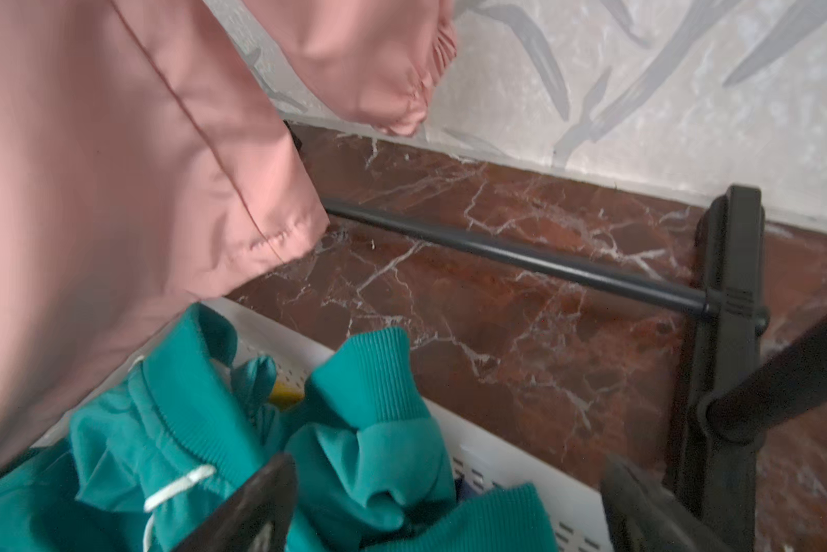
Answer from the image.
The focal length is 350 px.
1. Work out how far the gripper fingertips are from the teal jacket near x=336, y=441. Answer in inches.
2.9 in.
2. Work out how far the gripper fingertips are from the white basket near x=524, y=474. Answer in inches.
2.7 in.
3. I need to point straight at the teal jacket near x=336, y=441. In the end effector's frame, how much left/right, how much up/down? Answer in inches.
Left: 1.9 in, down: 1.6 in.
